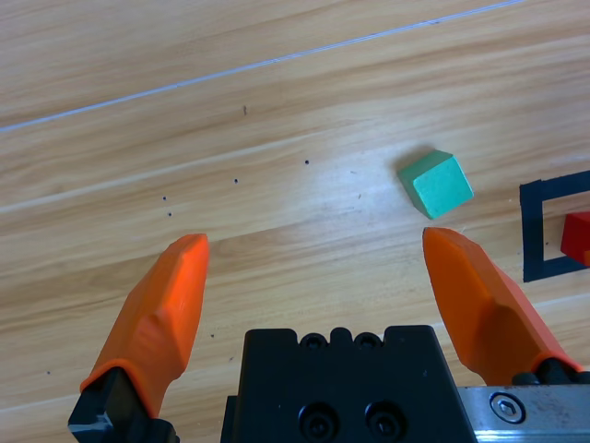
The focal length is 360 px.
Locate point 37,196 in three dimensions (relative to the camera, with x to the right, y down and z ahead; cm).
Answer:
(-24.3, -2.7, 34.0)

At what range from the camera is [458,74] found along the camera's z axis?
0.31 metres

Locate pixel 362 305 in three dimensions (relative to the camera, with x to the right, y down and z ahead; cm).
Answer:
(7.1, 8.4, 37.4)

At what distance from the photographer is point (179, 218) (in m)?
0.35

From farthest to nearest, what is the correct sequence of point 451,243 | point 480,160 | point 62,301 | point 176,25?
point 62,301, point 480,160, point 176,25, point 451,243

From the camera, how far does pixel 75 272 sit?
14.28 inches

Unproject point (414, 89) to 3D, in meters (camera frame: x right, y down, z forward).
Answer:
(0.104, -0.117, 0.311)

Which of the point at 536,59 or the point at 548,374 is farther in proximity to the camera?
the point at 536,59

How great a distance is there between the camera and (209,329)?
1.255 feet

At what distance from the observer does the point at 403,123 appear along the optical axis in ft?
1.05

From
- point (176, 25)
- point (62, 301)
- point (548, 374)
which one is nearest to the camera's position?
point (548, 374)

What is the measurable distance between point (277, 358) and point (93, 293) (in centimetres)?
35.8

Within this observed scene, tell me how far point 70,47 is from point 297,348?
0.34 metres

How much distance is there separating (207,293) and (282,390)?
0.31 meters

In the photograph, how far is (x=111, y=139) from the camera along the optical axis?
0.33m

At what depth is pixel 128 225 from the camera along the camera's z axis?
0.35 metres

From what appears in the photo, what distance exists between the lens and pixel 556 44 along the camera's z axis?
0.30m

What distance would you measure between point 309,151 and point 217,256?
0.14 m

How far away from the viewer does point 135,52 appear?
304 millimetres

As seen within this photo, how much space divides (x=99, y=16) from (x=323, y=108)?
0.656 ft

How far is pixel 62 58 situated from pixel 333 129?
0.24m

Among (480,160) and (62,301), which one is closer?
(480,160)
